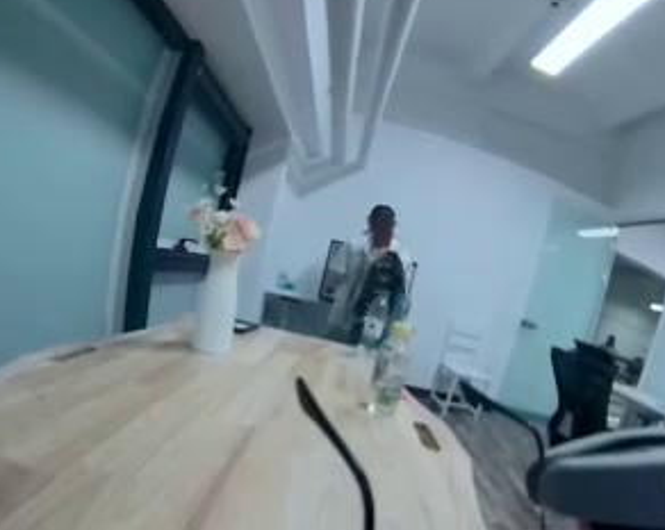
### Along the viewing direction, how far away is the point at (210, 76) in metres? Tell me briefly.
I'd say 1.58 m.

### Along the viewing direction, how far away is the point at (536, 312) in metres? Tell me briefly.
I'd say 3.28 m.

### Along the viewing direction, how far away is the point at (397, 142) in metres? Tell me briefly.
I'd say 3.40 m.

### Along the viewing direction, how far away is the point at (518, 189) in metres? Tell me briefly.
I'd say 3.39 m.

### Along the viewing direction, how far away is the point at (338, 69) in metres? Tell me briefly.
I'd say 1.81 m.

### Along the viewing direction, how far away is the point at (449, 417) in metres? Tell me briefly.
I'd say 2.84 m.

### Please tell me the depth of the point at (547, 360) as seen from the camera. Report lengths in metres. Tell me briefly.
About 3.24 m from the camera.

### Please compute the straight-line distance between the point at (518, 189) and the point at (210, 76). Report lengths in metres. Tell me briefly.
About 3.02 m.

